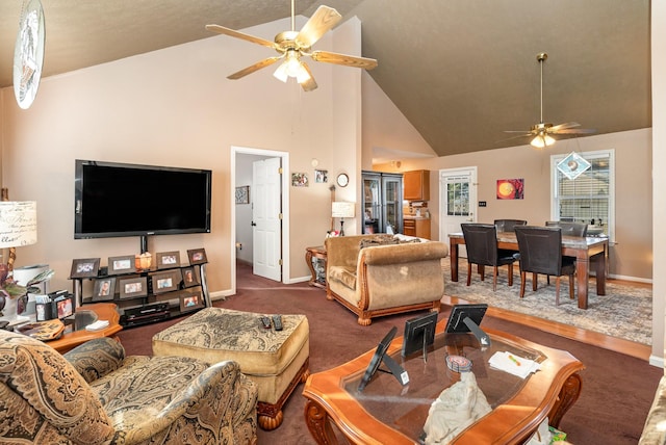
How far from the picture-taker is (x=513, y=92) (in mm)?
5000

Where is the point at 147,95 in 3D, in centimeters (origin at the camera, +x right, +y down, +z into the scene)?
(-213, -146, 361)

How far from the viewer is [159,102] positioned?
369 cm

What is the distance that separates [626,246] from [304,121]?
17.9 feet

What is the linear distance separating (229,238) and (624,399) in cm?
403

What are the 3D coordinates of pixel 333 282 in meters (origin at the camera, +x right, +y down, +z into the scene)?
(0.01, 0.72, 3.80)

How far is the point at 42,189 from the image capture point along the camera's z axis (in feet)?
10.1

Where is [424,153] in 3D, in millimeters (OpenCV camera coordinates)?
(2049, -1557, 7090)

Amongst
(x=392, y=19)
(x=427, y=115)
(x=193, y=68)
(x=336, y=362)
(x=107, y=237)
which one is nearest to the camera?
(x=336, y=362)

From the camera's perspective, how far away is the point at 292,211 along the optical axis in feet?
16.0

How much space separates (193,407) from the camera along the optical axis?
3.50ft

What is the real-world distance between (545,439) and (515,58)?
4.87 meters

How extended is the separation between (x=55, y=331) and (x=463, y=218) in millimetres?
6933

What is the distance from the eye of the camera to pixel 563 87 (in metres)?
4.63

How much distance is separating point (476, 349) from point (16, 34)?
348 cm

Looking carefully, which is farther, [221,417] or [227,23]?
[227,23]

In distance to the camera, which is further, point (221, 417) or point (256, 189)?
point (256, 189)

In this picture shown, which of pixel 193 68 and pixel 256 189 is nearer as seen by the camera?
pixel 193 68

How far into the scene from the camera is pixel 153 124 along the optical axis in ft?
12.0

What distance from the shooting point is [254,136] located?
14.6ft

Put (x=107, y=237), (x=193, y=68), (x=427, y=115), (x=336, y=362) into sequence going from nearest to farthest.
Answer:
(x=336, y=362)
(x=107, y=237)
(x=193, y=68)
(x=427, y=115)

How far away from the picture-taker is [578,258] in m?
3.51

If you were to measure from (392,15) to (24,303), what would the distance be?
5354 mm
